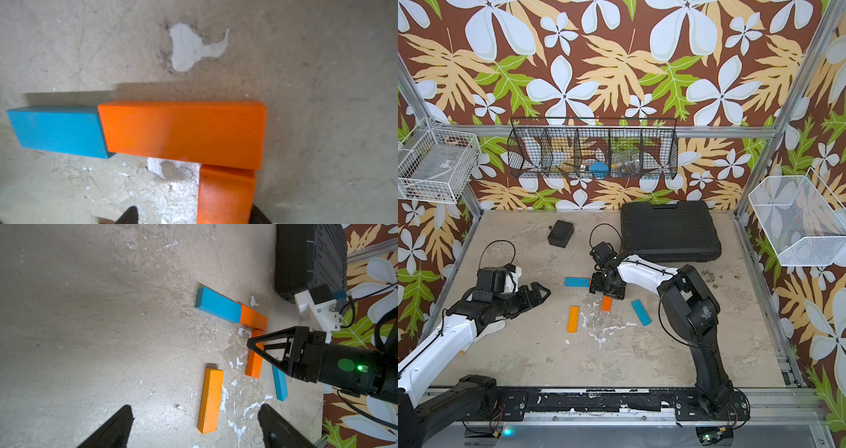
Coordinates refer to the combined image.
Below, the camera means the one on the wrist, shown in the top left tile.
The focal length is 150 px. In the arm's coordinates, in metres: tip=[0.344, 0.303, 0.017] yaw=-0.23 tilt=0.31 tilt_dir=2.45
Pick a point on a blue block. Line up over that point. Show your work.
Blue block: pixel (57, 129)
Spot straight below the gripper: (197, 199)
Gap right in the picture ≈ -0.095 m
Gap up in the picture ≈ 0.045 m
Picture right, in the arm's axes = (cos(yaw), sin(yaw)) = (cos(-0.23), sin(-0.23)) = (0.974, -0.228)
Picture up, in the arm's axes = (-sin(yaw), cos(yaw)) = (0.228, 0.974)
Move = gap right * picture right + gap up * picture up = -0.095 * (0.974, -0.228) + 0.045 * (0.228, 0.974) = (-0.082, 0.065) m
Goal = tip + move = (0.344, 0.303) + (-0.082, 0.065) = (0.262, 0.368) m
Length of the move = sqrt((-0.082)^2 + 0.065^2) = 0.105 m
Lined up before the move (within 0.02 m)? 0.105 >= 0.02, so no
